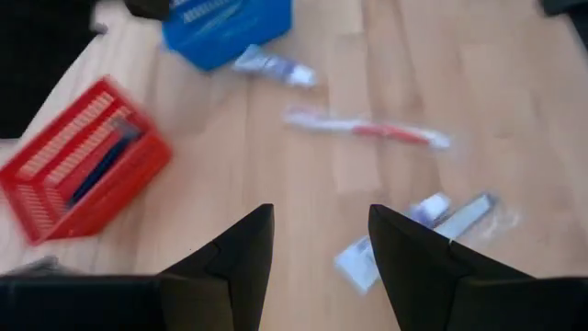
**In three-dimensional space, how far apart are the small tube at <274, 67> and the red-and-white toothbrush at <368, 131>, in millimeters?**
123mm

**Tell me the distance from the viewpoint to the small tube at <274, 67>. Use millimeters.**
320mm

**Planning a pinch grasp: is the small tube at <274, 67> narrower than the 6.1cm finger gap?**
Yes

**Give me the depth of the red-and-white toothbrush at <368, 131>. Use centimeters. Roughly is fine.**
29cm

